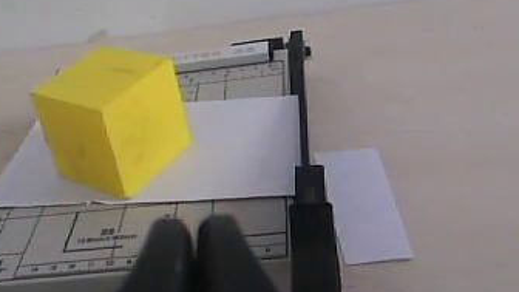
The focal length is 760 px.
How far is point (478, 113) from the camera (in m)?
0.509
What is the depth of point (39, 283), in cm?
38.9
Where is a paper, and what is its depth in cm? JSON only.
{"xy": [241, 155], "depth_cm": 45.3}
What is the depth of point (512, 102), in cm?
51.3
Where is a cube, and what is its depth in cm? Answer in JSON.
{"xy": [111, 112], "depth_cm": 41.2}
